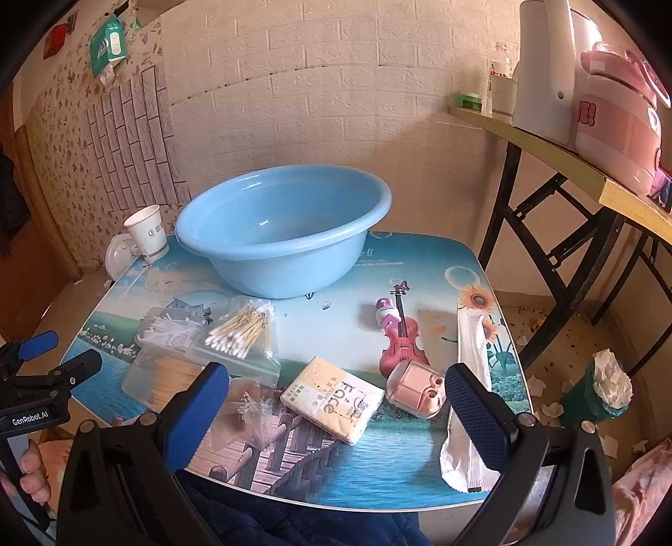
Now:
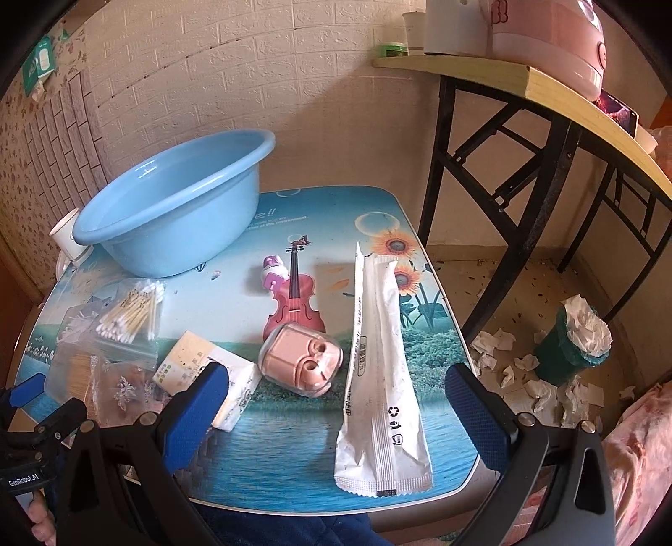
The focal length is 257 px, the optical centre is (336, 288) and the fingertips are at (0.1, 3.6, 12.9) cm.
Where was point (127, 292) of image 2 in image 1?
[241, 309]
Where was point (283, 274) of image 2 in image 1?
[397, 317]
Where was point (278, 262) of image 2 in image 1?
[391, 305]
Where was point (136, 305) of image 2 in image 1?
[254, 324]
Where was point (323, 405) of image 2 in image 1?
[429, 425]
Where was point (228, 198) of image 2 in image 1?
[348, 242]
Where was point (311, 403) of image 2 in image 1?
[421, 424]
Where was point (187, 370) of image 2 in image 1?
[322, 392]
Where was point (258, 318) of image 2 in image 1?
[373, 351]
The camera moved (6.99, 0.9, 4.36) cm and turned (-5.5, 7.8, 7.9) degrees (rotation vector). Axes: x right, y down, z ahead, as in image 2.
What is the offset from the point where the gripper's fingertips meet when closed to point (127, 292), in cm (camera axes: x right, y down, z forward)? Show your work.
In image 1: (241, 309)
Lens distortion: too large to triangulate
Estimated depth ≈ 17.7 cm
Right of the camera ≈ -19.1 cm
Down from the camera ≈ 0.3 cm
From the fingertips = (right, down, depth) - fingertips = (-19.1, 0.3, 17.7) - (0.1, 3.6, 12.9) = (-19.2, -3.3, 4.8) cm
Between the fingers? no
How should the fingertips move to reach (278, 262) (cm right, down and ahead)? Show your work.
In image 1: (391, 305)
Lens distortion: small
Without the rotation = (391, 305) rotated by (5.5, -7.8, -7.9) degrees = (355, 275)
Shift in x = 355 - 278 = 77 px
Pixels from centre = 355 - 336 = 19 px
Depth = (focal length · move right - pixels from centre · move ahead) / shift = (257 · 6.99 - 19 · 4.36) / 77 = (1796.43 - 82.84) / 77 = 1713.59 / 77 = 22.3 cm
Right of the camera = (x - centre x) · depth / focal length = (278 - 336) · 22.3 / 257 = -5.0 cm
Down from the camera = (y - centre y) · depth / focal length = (262 - 288) · 22.3 / 257 = -2.3 cm
From the fingertips = (right, down, depth) - fingertips = (-5.0, -2.3, 22.3) - (0.1, 3.6, 12.9) = (-5.1, -5.9, 9.4) cm
Between the fingers? no
